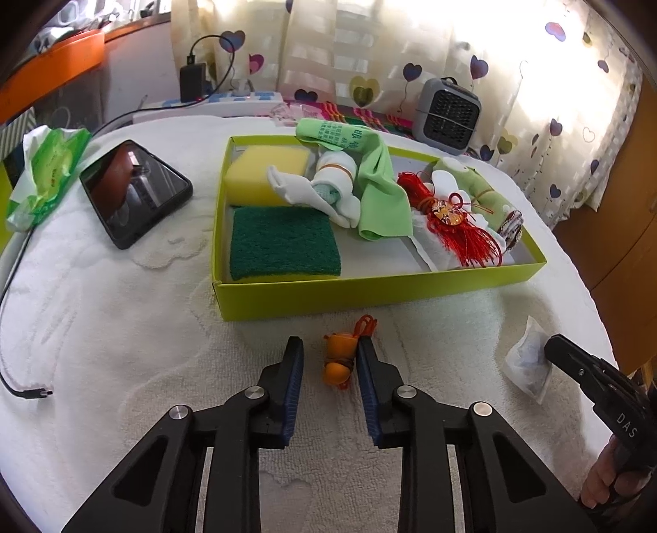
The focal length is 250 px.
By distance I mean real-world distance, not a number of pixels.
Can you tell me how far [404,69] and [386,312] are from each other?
0.49 m

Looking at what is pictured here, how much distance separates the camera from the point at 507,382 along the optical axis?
135mm

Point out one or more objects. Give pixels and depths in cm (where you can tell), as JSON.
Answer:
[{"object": "lime-green shallow box", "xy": [370, 295], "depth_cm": 13.2}, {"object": "green cloth", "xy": [382, 197], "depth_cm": 17.0}, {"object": "phone", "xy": [136, 193], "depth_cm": 15.1}, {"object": "yellow sponge", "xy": [267, 174], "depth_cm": 13.3}, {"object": "tissue pack", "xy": [45, 172]}, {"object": "red tassel", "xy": [456, 222], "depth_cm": 16.9}]

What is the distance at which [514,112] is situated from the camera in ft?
1.34

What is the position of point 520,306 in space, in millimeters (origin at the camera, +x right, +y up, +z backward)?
(178, -26, -182)

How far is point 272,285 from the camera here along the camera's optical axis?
0.340ft

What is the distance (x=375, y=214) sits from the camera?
0.17m

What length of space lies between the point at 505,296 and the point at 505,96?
52.3 centimetres

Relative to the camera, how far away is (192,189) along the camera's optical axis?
0.17 meters

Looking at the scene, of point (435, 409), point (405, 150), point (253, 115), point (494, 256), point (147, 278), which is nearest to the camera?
point (435, 409)

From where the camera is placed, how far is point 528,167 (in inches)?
23.11

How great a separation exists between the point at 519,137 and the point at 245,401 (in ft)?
2.66

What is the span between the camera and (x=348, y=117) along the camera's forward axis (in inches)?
15.39

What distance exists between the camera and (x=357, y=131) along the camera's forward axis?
179 millimetres

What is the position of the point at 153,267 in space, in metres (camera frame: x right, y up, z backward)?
(-0.110, 0.007, -0.133)

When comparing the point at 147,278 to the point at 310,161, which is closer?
the point at 147,278

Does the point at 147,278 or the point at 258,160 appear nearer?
the point at 147,278

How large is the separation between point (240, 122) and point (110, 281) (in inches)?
10.24
